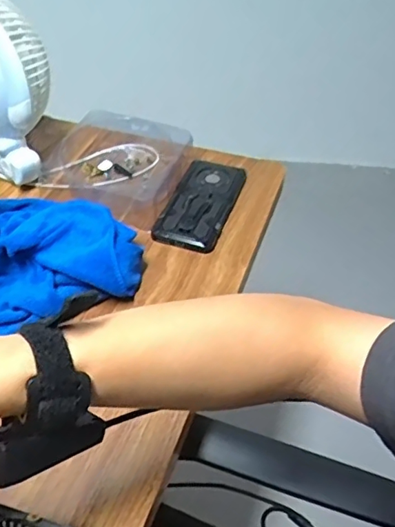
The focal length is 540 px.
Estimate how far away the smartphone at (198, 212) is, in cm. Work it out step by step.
Edge pixels: (219, 163), (179, 247)
Real size across the view: about 12.3 cm
Size in pixels = sqrt((219 - 179)^2 + (247 - 163)^2) = 93 px
Distance = focal length * real size / size in pixels = 540 * 12.3 / 93 = 71.4 cm
